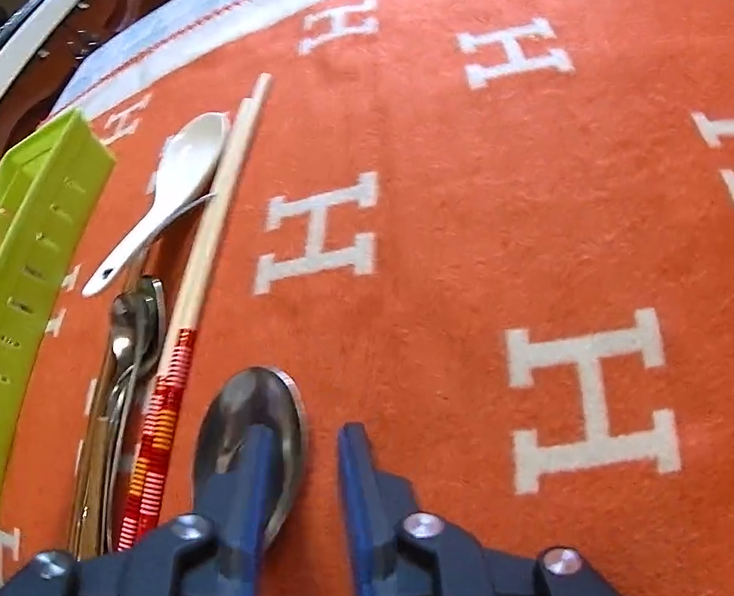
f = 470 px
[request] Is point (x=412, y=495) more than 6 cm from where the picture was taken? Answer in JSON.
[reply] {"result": true}
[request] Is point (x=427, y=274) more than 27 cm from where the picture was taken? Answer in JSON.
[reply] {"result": false}
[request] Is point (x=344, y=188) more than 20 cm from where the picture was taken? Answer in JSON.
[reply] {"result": false}
